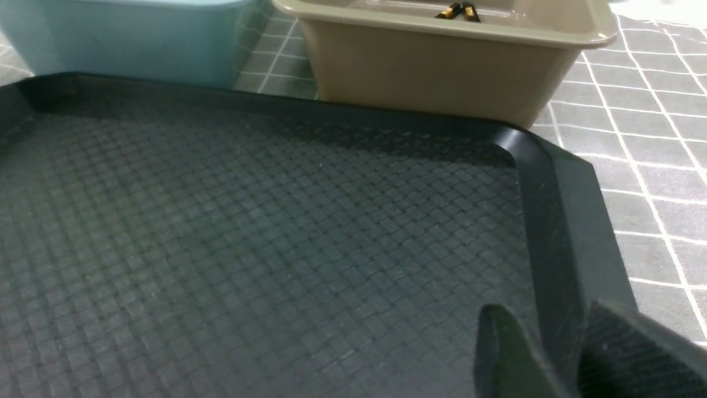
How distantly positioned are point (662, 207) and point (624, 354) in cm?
29.1

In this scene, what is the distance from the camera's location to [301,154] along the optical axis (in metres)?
0.37

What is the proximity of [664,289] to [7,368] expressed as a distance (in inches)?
13.02

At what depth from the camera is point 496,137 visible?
0.38 m

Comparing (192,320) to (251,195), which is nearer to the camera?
(192,320)

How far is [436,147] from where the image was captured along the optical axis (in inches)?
14.79

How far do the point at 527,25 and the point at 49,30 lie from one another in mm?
429

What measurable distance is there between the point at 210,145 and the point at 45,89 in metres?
0.14

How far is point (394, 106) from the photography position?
395 mm

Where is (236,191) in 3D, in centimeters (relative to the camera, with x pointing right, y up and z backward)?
(-7.5, 0.5, -33.5)

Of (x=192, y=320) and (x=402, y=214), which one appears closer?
(x=192, y=320)

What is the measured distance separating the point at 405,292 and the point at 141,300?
0.14 metres

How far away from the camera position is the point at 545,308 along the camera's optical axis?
262 millimetres

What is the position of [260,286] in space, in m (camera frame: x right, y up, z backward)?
(-0.049, -0.046, -0.277)

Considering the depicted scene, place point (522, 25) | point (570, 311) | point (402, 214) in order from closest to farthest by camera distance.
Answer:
point (570, 311)
point (402, 214)
point (522, 25)

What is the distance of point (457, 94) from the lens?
37.2cm

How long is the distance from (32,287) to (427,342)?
204mm

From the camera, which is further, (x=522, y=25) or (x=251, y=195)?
(x=522, y=25)

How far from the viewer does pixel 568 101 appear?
435 millimetres

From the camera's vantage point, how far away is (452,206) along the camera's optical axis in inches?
12.91

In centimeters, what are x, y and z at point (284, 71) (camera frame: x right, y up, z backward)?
(-6.1, 11.2, -46.3)

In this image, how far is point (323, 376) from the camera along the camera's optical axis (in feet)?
0.78

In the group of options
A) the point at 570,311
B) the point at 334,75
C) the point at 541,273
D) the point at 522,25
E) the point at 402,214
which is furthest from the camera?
the point at 522,25
